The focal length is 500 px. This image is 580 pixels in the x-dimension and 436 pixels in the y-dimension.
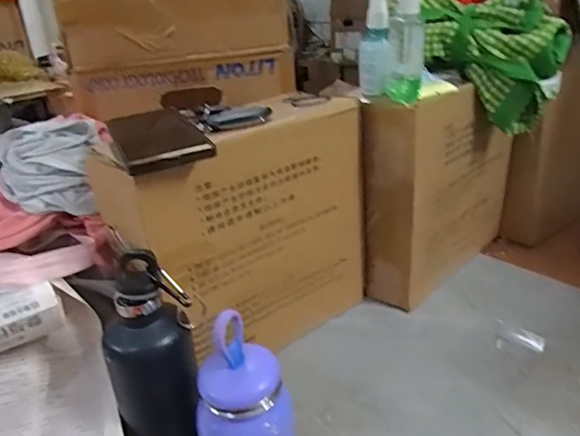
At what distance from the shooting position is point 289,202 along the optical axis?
1.835 ft

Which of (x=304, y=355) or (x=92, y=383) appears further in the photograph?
(x=304, y=355)

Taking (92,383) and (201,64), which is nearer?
(92,383)

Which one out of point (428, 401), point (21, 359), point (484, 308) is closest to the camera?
point (21, 359)

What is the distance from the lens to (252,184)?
515mm

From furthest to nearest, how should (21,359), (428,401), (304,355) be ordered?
(304,355) > (428,401) > (21,359)

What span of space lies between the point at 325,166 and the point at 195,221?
0.564ft

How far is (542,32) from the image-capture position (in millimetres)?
599

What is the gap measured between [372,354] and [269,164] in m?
0.259

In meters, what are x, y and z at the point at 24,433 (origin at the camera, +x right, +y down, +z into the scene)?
(-0.228, 0.185, 0.429)

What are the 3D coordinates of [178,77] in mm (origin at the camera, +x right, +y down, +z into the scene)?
(-161, -203, 721)

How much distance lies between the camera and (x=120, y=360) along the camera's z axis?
0.394 m

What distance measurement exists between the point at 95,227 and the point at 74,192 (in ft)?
0.147

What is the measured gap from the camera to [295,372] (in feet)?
1.850

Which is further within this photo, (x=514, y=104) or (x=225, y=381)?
(x=514, y=104)

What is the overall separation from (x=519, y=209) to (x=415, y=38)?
39.9 cm

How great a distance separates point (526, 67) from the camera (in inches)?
23.82

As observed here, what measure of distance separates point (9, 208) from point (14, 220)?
0.015 meters

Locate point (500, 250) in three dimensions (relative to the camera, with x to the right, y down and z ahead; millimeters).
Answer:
(352, 54, 847)

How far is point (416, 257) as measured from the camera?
0.645m

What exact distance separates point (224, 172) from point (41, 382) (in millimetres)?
252

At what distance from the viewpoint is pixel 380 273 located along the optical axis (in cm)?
68.2

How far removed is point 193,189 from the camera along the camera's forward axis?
0.474 metres
